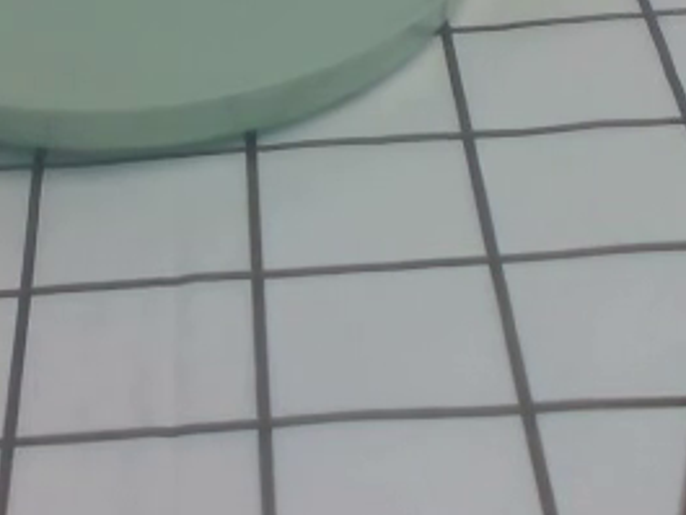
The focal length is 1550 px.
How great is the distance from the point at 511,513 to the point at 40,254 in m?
0.112

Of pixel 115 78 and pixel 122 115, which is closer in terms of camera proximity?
pixel 122 115

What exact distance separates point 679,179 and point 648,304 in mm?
39

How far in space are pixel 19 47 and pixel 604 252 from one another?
147 mm

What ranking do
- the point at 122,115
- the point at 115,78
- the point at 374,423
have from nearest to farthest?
1. the point at 374,423
2. the point at 122,115
3. the point at 115,78

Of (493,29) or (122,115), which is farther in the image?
(493,29)

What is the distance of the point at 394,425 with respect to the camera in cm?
28.9

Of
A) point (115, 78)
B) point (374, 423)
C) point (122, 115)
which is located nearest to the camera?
point (374, 423)

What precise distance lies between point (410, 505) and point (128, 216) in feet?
0.310

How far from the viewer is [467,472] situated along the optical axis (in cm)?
28.1

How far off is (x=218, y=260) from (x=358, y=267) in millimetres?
29

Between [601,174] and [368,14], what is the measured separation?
7.4 cm

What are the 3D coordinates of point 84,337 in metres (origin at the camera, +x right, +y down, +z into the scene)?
(-0.051, 0.016, 0.304)

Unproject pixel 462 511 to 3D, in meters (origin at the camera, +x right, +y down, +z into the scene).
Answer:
(0.020, 0.044, 0.275)

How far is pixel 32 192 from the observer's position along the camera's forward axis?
1.102 feet

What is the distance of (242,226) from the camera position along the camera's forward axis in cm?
32.9

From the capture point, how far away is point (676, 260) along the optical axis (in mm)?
322

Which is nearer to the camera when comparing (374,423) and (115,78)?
(374,423)

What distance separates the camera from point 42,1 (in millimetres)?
385

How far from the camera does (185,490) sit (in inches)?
10.93

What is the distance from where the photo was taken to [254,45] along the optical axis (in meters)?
0.370

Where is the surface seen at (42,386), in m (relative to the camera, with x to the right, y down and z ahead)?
(-0.057, 0.025, 0.295)

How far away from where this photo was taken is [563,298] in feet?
1.030
